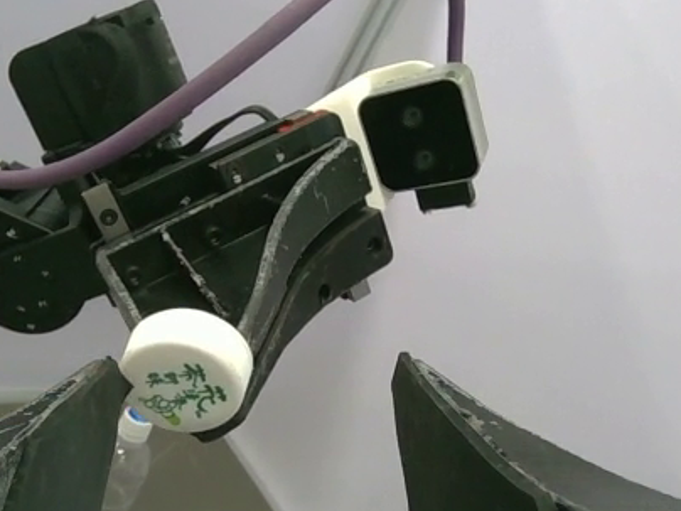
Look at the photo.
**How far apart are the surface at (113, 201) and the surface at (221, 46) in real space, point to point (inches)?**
~25.9 inches

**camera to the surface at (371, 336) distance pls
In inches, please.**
~35.4 inches

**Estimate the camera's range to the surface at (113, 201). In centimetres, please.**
~22.3 centimetres

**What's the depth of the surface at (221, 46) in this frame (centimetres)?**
~83.0 centimetres

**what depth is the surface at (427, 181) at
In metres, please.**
~0.274 metres

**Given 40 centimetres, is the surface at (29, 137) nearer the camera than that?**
no

